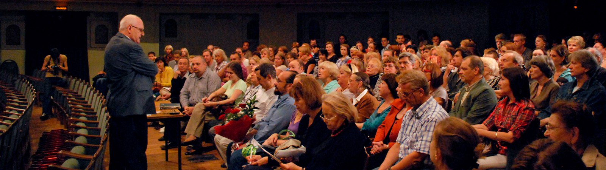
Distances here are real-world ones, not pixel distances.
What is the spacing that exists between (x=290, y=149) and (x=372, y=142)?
1.91 ft

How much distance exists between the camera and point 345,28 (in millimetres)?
13898

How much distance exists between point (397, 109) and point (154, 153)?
11.6ft

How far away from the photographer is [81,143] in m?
3.28

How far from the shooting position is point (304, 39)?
14227mm

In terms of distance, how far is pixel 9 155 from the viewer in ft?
11.5

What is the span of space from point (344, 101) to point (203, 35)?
11.9 meters

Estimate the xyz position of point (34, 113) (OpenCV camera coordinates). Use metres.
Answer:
(-5.25, 0.55, 9.08)

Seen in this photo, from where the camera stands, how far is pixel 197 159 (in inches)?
211

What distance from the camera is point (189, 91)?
19.0 feet

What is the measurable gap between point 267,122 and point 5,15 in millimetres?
11585

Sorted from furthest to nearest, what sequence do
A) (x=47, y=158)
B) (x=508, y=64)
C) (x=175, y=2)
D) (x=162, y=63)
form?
(x=175, y=2) > (x=162, y=63) > (x=508, y=64) > (x=47, y=158)

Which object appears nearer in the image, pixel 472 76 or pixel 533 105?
pixel 533 105

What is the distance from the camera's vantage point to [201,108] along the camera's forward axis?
5355mm

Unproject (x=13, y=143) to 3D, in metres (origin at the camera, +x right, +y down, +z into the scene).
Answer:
(-2.22, 0.45, 3.56)

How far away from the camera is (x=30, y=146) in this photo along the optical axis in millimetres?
5051

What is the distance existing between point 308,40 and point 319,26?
555mm

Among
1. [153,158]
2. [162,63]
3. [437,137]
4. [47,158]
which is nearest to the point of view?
[437,137]

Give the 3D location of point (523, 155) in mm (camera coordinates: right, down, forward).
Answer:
(769, 246, 1618)

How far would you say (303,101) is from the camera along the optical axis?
11.0ft

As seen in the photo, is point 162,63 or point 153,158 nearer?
point 153,158

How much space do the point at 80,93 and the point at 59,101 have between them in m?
0.78

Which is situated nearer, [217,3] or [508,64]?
[508,64]
